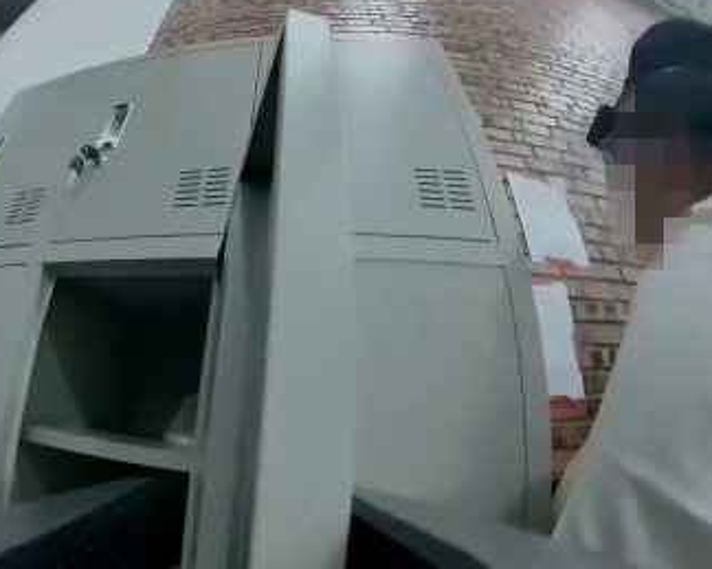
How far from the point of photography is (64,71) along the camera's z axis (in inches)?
24.57

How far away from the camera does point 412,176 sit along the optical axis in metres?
0.402

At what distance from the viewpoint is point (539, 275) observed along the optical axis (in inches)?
35.55

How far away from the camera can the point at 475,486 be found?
269 millimetres

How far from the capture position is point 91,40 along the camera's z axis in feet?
2.378

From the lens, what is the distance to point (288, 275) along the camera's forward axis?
80 millimetres

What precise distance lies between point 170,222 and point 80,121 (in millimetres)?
314

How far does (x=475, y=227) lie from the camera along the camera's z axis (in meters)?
0.384

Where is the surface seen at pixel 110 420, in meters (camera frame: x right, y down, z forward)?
(-0.409, 0.236, 0.433)

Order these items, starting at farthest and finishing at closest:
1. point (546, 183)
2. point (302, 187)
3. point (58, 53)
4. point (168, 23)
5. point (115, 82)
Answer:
point (168, 23)
point (546, 183)
point (58, 53)
point (115, 82)
point (302, 187)

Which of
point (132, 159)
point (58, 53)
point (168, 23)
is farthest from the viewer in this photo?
point (168, 23)

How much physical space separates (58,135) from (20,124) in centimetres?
14.5

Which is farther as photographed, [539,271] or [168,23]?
[168,23]

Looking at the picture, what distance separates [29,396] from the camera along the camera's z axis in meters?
0.249

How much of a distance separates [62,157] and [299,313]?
0.549 metres

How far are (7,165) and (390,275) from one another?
2.078 ft

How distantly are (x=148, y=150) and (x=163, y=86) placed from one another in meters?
0.155

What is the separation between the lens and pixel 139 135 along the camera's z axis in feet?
1.284

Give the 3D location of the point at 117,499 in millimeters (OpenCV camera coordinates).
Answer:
(-53, 52, 55)

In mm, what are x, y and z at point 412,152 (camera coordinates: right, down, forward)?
(74, -164, 421)

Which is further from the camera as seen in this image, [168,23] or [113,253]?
[168,23]

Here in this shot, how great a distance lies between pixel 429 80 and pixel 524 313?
37.6cm

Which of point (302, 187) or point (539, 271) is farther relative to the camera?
point (539, 271)
